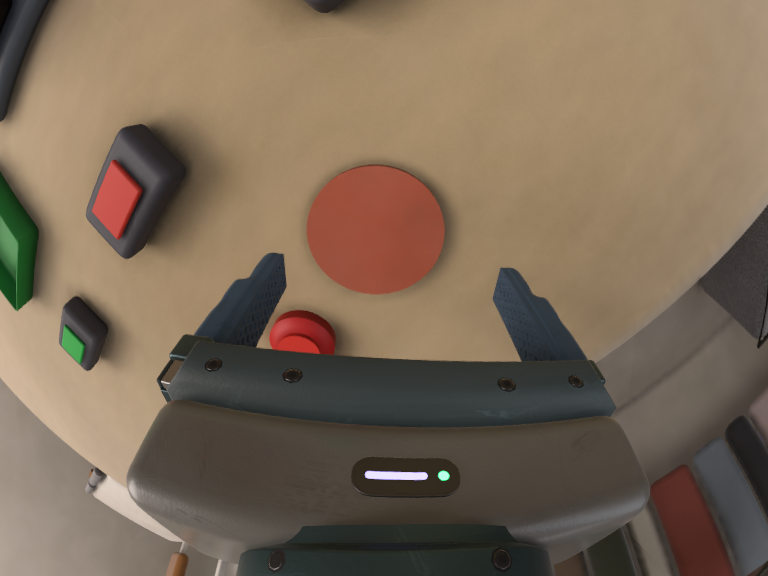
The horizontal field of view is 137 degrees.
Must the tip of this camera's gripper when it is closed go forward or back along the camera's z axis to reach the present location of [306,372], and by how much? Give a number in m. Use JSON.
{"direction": "back", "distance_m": 0.092}

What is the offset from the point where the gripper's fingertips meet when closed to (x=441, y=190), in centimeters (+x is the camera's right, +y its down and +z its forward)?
(3.2, -5.6, 3.2)

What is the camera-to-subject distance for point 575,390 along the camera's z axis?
0.225ft

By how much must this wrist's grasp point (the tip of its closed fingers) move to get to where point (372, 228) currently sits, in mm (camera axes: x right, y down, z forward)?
(-12, -32, 40)

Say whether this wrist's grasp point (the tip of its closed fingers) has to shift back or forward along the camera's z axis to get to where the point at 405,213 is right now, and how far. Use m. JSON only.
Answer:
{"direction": "forward", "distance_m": 0.034}

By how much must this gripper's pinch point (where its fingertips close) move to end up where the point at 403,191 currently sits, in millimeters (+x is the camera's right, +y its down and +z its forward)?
(8, -53, 27)

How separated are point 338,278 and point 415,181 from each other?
0.277 ft

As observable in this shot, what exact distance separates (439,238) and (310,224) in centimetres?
8.4

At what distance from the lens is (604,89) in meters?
0.15

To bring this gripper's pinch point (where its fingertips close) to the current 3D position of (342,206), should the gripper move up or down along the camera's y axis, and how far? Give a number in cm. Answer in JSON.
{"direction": "up", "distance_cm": 4.5}

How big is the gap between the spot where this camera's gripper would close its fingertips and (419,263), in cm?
5.7

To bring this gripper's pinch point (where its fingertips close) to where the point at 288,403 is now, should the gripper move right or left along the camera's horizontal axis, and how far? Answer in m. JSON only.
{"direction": "left", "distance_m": 0.024}

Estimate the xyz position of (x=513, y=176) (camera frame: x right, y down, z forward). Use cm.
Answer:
(8.4, -7.2, 18.9)

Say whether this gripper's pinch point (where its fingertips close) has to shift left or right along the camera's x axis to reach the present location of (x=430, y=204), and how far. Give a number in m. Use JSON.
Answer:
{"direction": "right", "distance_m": 0.025}

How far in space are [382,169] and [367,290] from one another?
0.09 meters

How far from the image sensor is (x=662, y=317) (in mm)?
1110

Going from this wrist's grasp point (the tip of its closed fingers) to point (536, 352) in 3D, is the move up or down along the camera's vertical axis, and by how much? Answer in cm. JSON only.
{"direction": "down", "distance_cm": 3.1}

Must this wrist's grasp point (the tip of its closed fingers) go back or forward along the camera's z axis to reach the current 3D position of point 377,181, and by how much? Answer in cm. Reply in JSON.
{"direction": "forward", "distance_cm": 2.4}

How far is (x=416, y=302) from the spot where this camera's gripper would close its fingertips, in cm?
7.9

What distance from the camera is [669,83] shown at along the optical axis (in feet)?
0.45
